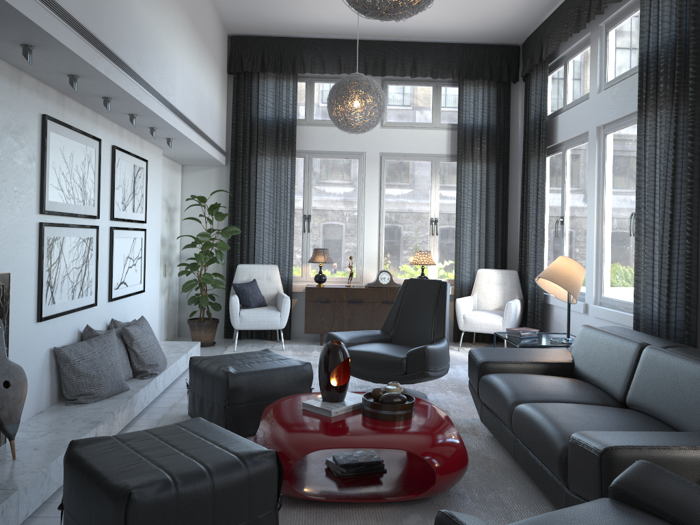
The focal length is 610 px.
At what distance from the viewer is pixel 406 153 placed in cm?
677

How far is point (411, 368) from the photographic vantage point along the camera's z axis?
383cm

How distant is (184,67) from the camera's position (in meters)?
4.65

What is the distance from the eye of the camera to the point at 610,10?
483 cm

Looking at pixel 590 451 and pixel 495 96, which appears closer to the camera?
pixel 590 451

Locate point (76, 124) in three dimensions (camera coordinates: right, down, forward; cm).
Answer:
(-163, -68, 361)

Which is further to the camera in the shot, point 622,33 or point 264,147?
point 264,147

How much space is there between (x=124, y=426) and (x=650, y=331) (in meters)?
3.31

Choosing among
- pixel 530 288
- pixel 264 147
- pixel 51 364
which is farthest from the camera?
pixel 264 147

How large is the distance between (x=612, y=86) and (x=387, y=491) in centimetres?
366

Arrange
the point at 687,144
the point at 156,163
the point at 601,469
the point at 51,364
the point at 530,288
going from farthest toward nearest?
the point at 530,288
the point at 156,163
the point at 687,144
the point at 51,364
the point at 601,469

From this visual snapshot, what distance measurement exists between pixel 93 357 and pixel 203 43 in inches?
119

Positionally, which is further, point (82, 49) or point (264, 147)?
point (264, 147)

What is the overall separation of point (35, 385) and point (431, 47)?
5.14m

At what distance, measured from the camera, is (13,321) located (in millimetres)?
2918

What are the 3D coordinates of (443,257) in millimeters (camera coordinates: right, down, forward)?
(1056, 215, 6802)

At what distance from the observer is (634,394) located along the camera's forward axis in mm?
2869

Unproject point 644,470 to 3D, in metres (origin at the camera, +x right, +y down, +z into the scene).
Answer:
(0.87, 0.69, 1.79)

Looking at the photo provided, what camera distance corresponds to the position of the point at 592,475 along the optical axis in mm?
2055

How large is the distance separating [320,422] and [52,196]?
191cm

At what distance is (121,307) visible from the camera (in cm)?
448

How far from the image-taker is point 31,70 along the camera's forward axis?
294cm

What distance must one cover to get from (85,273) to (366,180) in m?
3.61
